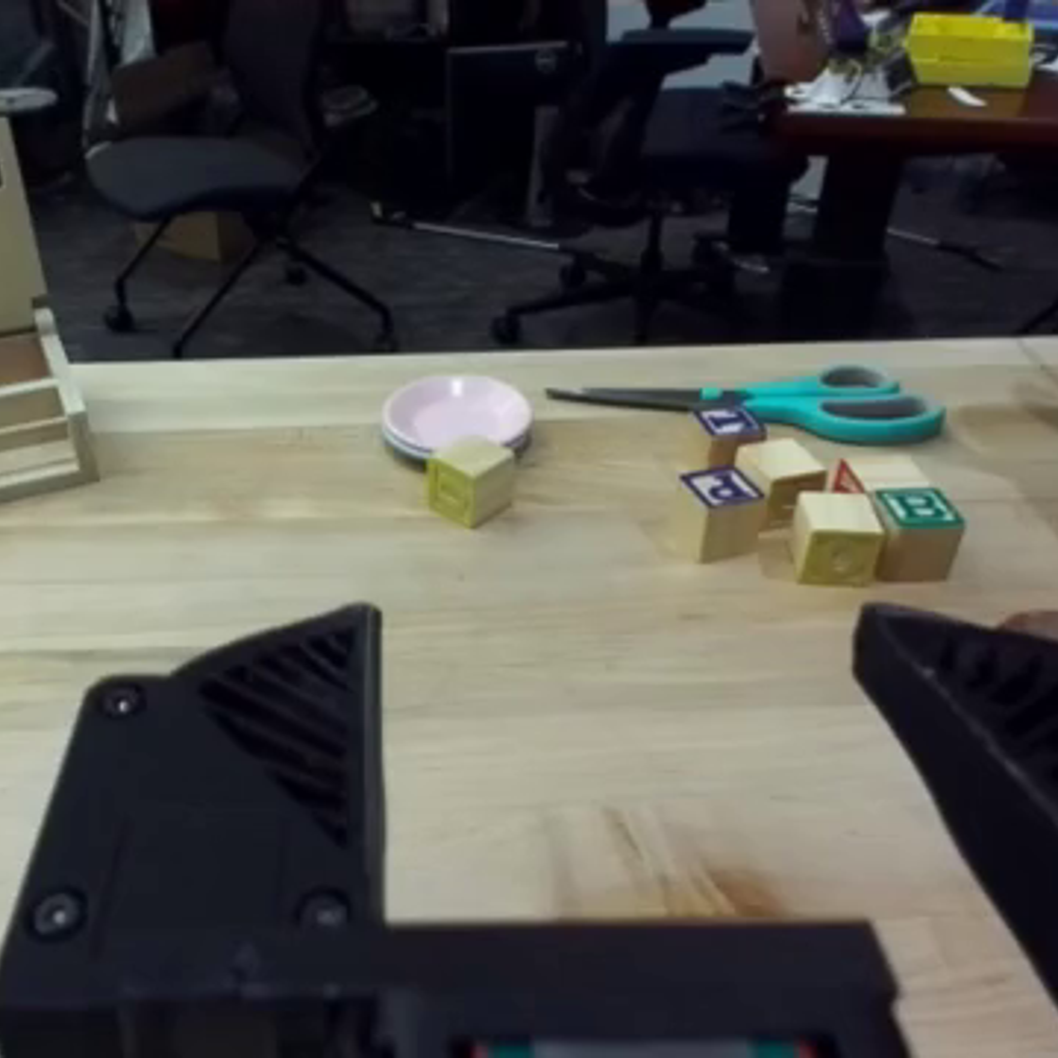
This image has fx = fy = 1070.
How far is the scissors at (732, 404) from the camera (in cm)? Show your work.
Actual span ~ 17.9 cm
Edge pixels: (598, 404), (936, 404)
Span in pixels = 936 - 598 = 338 px
Depth = focal length * actual span / span in pixels = 1070 * 17.9 / 338 = 56.7 cm
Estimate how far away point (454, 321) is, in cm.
231.0
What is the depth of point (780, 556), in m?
0.490
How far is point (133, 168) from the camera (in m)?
2.032
